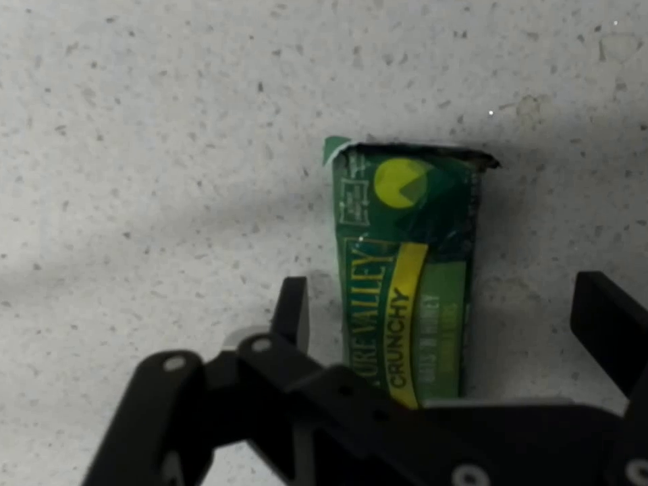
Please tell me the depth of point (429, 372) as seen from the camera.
Approx. 16.1 cm
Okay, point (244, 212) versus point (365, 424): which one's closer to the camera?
Point (365, 424)
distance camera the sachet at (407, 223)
Approx. 14.5 cm
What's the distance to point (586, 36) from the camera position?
Approx. 13.8 cm
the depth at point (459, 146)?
Approx. 15.1 cm
